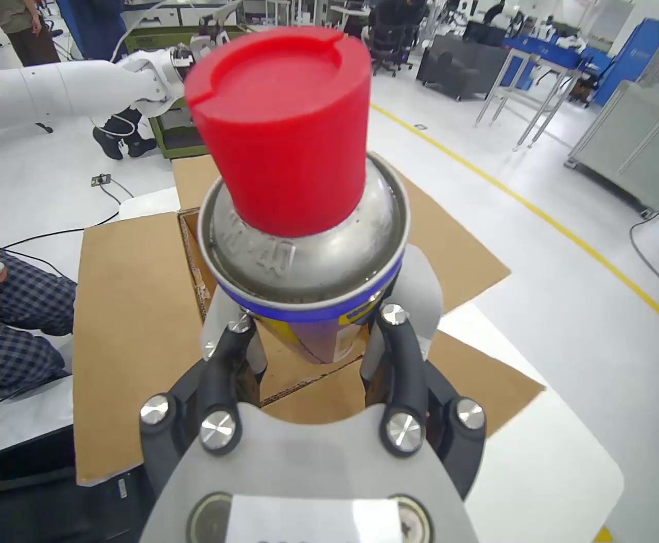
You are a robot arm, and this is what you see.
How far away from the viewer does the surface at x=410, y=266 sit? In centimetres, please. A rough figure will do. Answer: 10
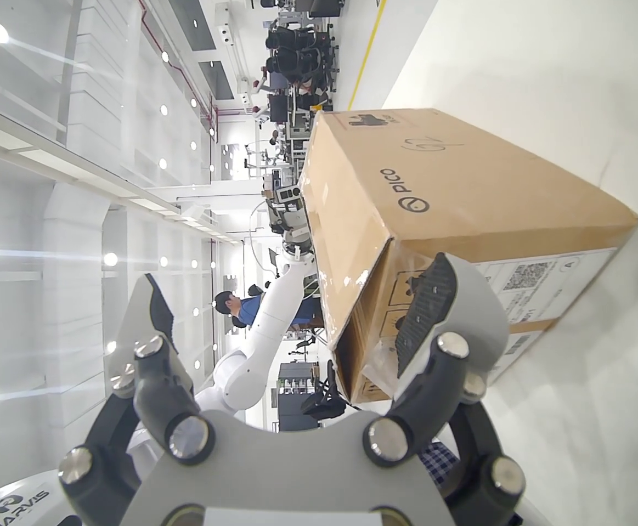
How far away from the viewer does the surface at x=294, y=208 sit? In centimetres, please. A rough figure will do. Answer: 55
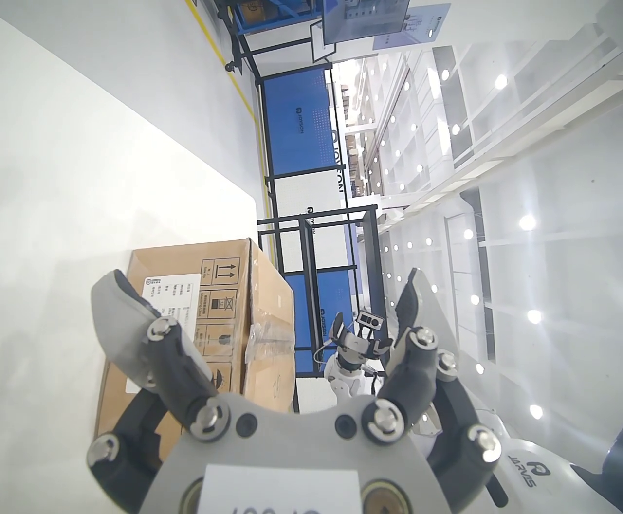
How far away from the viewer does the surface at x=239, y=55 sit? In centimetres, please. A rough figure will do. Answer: 231
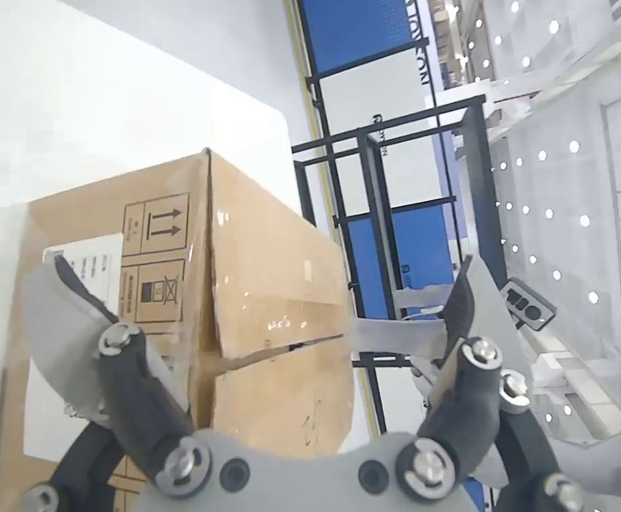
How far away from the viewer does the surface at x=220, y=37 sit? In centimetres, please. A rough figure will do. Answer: 173
